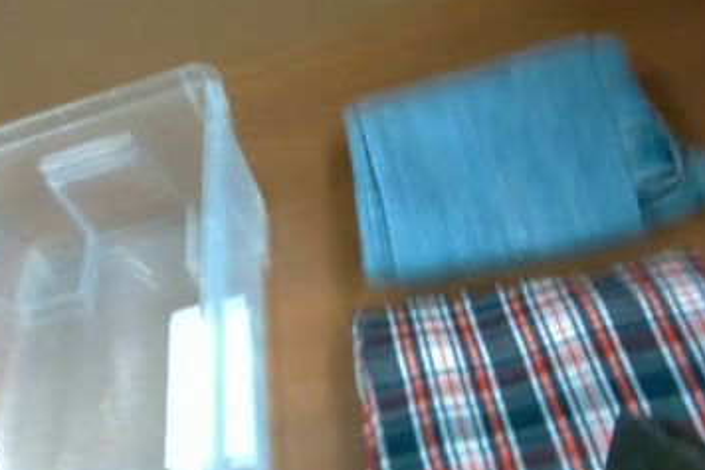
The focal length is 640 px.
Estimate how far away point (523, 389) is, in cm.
37.5
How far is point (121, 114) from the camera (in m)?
0.499
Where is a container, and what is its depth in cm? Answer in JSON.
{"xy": [90, 235], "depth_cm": 59.5}
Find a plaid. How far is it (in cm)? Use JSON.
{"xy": [503, 367], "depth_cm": 38.9}
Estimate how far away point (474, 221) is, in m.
0.460
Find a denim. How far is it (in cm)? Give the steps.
Pixel: (521, 159)
Opposite edges: (356, 204), (662, 121)
Span in pixels = √((662 − 356)² + (204 − 121)²) = 317 px
Physical span ≈ 22.7 cm
Distance = focal length × physical span ÷ span in pixels = 640 × 22.7 ÷ 317 = 45.8 cm
